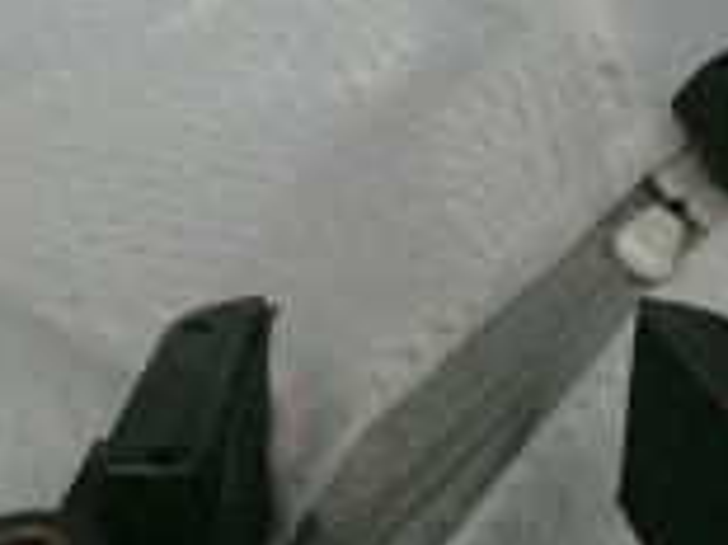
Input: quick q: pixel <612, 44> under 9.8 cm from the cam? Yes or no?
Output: No
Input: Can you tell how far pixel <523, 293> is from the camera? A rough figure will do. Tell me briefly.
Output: Maybe 17 cm.
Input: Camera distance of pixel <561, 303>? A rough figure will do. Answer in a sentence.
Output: Its depth is about 17 cm.
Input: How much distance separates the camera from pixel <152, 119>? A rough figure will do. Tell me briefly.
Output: Close to 20 cm.
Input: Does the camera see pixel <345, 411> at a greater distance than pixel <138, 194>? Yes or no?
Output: No
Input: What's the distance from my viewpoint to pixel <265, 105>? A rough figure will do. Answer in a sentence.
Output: That's 20 cm.
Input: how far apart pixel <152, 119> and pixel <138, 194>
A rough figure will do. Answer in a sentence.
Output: That's roughly 2 cm.
